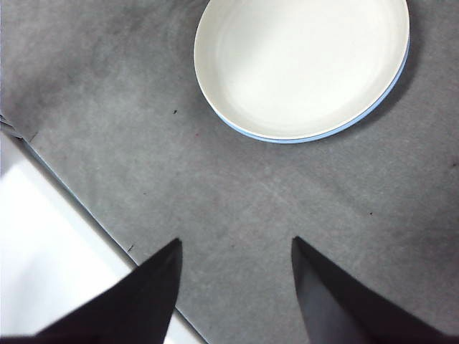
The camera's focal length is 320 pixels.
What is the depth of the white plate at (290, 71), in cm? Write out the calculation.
Real span ≈ 19.5 cm
Edge pixels: (196, 71), (400, 71)
Apparent span = 400 − 196 = 204 px
Distance = focal length × real span ÷ apparent span = 320 × 19.5 ÷ 204 = 30.6 cm
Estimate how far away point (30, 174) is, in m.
0.422
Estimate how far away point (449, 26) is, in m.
0.297
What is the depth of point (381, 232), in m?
0.271
